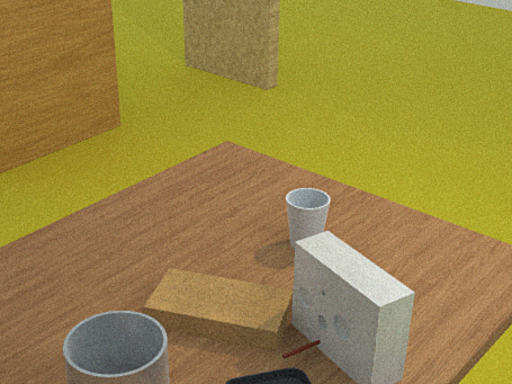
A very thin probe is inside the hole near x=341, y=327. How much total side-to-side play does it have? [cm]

around 3.6 cm

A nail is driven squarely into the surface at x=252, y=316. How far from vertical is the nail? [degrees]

around 0°

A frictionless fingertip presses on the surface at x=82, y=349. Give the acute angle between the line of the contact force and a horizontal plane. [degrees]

around 0°

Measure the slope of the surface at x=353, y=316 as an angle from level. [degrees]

around 89°

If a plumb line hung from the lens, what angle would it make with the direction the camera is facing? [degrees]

around 62°

